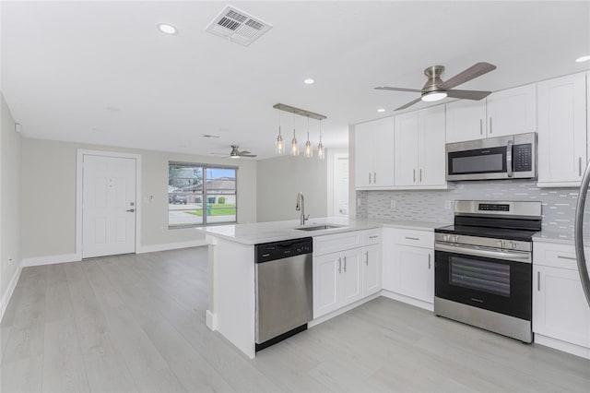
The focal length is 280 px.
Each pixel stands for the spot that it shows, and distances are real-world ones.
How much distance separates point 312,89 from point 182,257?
14.8ft

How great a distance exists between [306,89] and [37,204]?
5544mm

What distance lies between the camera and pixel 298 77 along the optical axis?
2.57 m

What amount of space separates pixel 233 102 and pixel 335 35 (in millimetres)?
1700

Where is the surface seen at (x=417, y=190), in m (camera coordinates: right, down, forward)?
(1.65, -0.08, 3.77)

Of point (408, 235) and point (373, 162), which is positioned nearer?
point (408, 235)

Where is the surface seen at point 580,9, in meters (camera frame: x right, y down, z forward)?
(1.68, -1.10, 1.64)

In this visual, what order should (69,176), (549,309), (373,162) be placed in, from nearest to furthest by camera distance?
(549,309) → (373,162) → (69,176)

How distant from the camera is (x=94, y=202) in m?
5.74

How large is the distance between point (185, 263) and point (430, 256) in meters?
4.26

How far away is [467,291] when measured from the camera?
8.98ft

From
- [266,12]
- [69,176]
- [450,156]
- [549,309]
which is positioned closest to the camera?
[266,12]

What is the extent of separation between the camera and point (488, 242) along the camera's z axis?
2.62 m

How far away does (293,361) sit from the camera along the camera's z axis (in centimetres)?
221

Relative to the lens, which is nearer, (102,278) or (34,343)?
(34,343)

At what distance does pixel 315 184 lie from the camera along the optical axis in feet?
21.5

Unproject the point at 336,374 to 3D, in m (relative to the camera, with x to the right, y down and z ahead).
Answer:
(0.30, 1.30, 2.04)

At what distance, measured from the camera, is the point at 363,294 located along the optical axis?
3.24m

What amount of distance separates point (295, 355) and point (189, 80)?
262cm

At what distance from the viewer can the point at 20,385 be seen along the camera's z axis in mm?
1922

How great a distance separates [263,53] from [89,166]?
530 cm

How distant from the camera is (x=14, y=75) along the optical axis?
251cm

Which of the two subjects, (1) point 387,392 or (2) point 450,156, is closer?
(1) point 387,392
